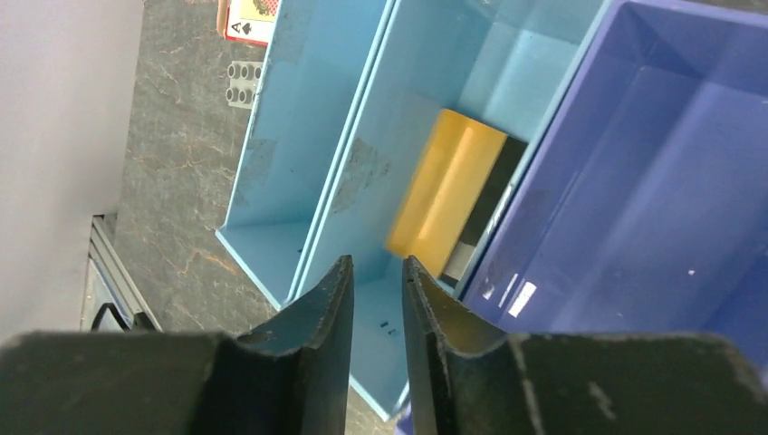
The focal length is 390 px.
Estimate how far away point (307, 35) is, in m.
0.20
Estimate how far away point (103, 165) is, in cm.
57.6
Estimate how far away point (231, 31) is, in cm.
30.6
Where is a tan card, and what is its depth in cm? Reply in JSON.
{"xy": [446, 193], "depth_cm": 21.0}
